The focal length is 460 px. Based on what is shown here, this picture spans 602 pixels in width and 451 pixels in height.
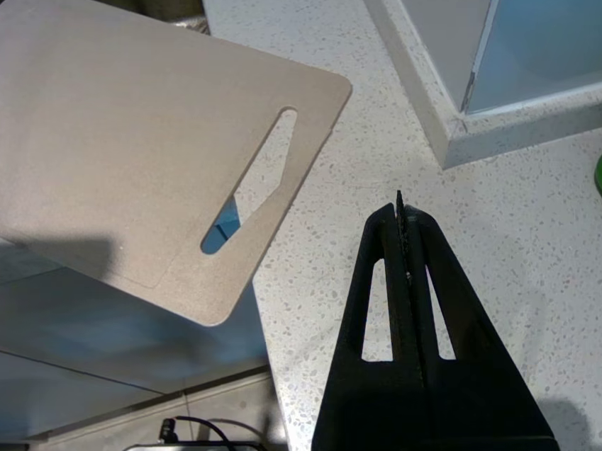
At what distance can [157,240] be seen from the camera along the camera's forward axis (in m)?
0.37

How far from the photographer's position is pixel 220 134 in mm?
406

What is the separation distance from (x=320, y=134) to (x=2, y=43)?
0.33 meters

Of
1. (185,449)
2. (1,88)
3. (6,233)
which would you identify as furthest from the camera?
(185,449)

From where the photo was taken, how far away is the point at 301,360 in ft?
1.03

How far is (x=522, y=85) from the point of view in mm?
318

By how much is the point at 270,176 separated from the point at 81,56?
231 mm

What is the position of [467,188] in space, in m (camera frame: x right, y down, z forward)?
(0.136, -0.030, 0.360)

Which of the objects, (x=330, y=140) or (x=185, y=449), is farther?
(x=185, y=449)

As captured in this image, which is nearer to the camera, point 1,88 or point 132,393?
point 1,88

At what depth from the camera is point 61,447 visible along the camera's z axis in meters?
1.23

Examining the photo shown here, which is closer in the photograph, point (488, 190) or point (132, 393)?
point (488, 190)

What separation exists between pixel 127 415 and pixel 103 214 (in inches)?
41.10

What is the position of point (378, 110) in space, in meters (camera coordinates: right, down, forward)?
(0.070, -0.104, 0.404)

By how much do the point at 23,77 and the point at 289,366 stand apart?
0.37 metres

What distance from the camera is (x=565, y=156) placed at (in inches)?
14.27

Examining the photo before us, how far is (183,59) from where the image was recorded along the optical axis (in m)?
0.45

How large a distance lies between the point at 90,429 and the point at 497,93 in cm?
131.0

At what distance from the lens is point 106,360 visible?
74.1 cm

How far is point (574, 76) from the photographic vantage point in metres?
0.32

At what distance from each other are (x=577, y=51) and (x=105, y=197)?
37.5cm

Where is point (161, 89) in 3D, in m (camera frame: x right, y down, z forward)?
(-0.125, -0.124, 0.434)

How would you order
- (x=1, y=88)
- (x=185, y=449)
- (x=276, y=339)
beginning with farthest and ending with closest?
(x=185, y=449), (x=1, y=88), (x=276, y=339)
